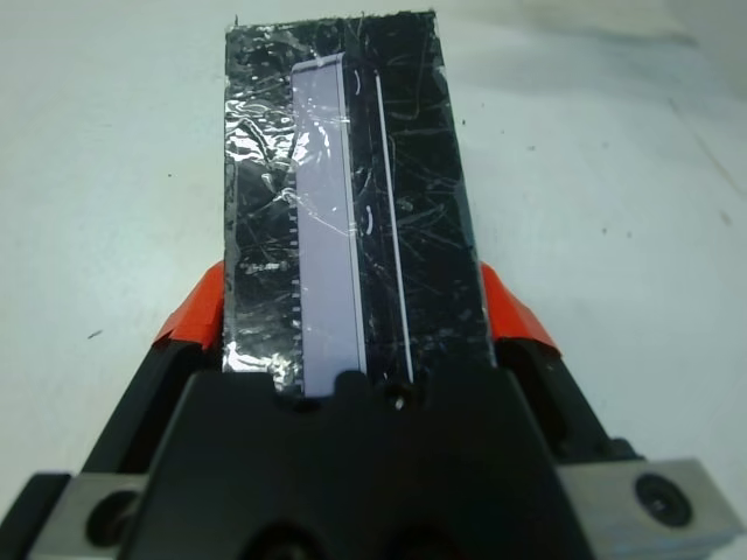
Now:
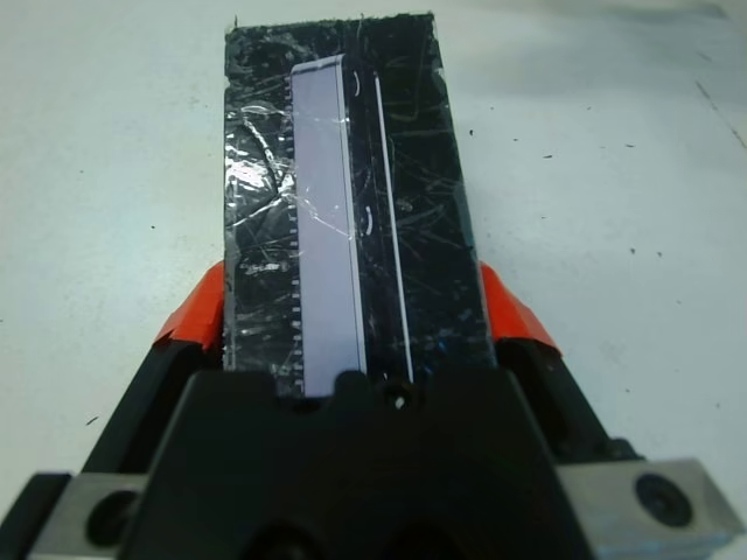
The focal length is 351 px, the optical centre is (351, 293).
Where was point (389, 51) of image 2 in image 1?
moved
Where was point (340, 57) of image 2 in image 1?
moved
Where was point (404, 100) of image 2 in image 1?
moved
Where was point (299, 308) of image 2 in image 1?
moved
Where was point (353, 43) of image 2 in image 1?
moved
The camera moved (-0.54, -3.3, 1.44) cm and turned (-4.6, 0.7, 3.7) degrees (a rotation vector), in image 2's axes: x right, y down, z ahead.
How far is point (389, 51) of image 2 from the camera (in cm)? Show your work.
Match in image 1: it moved, so can't triangulate
Depth by eye ≈ 10.1 cm
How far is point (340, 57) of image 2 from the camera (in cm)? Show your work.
Match in image 1: it moved, so can't triangulate
Depth by eye ≈ 10.1 cm
